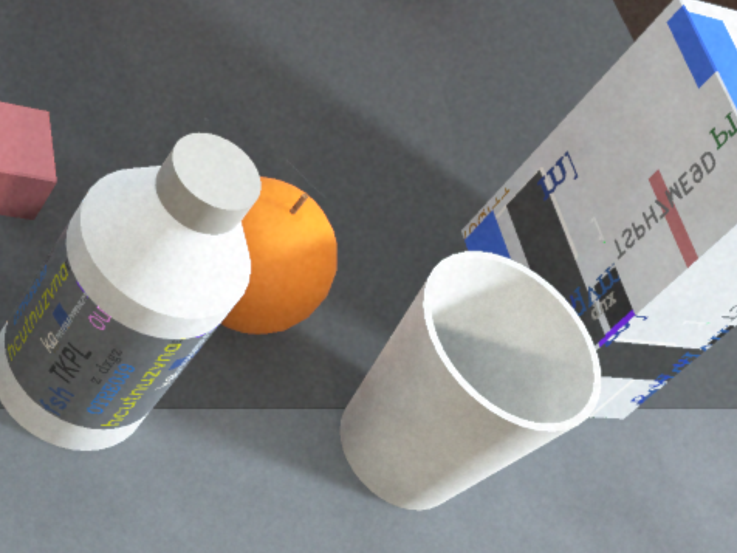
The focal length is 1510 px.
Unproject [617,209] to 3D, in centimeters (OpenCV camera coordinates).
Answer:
(10.2, -2.7, 62.2)

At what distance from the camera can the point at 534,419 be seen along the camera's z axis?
58.3 centimetres

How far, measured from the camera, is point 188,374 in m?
0.575

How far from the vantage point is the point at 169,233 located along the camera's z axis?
0.466m

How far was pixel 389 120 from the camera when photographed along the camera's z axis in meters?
0.732

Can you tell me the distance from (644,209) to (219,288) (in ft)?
0.676

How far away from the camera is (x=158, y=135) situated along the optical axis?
0.643 m

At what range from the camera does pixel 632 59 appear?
24.49 inches

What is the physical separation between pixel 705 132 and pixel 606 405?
0.476ft

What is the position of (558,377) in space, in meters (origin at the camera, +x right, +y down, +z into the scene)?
(0.073, 0.039, 0.582)

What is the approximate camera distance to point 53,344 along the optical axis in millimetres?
496

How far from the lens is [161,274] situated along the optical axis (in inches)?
18.42

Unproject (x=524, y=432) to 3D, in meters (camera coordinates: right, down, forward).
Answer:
(0.055, 0.055, 0.534)

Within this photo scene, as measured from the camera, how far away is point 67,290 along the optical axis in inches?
19.01

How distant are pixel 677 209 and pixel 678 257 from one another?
0.019m
